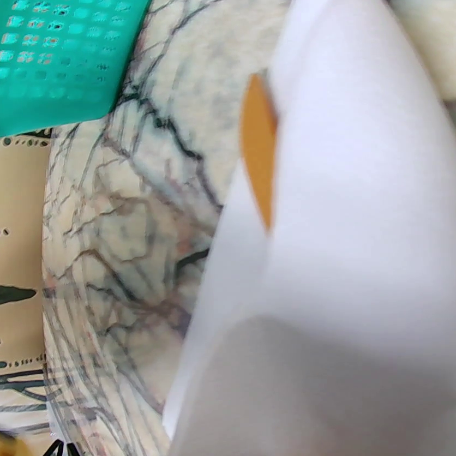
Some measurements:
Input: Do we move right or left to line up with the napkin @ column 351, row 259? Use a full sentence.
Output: To grasp the napkin @ column 351, row 259, the jaws have to slide right.
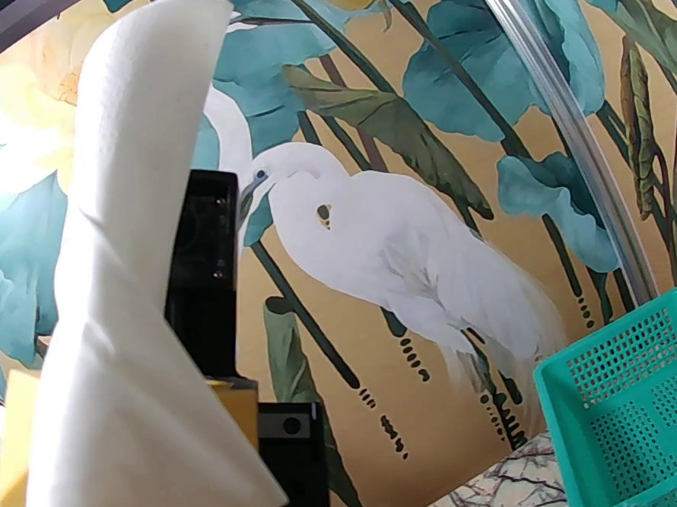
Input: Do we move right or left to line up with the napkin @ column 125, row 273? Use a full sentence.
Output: To grasp the napkin @ column 125, row 273, the jaws have to slide left.
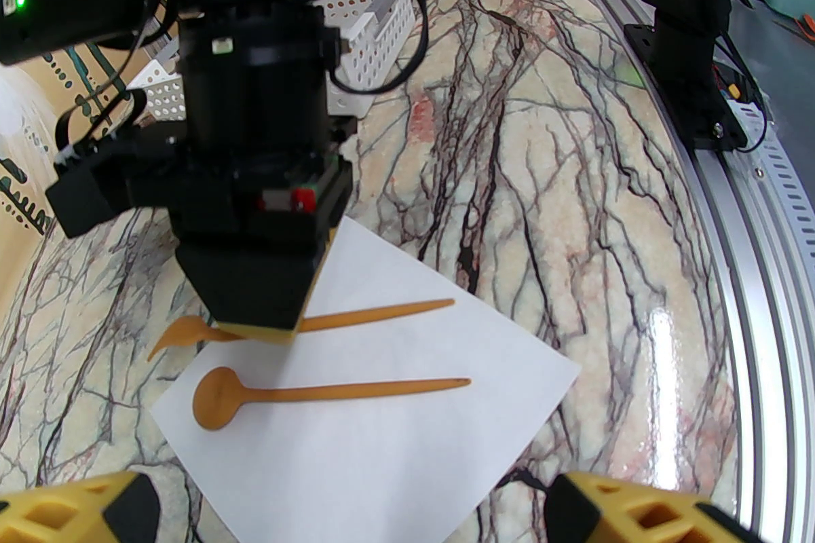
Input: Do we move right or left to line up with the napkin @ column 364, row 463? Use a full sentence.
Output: To grasp the napkin @ column 364, row 463, the jaws have to slide right.
